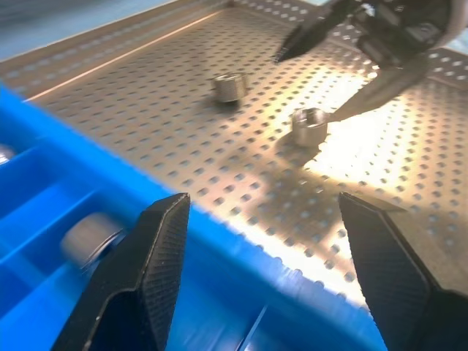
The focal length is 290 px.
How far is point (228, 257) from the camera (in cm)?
12.8
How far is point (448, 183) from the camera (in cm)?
25.9
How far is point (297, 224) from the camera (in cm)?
21.1
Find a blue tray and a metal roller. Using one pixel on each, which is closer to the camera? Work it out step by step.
Blue tray: at (257, 308), depth ≈ 13.7 cm
Metal roller: at (231, 85), depth ≈ 27.9 cm
Depths: 13.7 < 27.9
Closer to the camera: blue tray
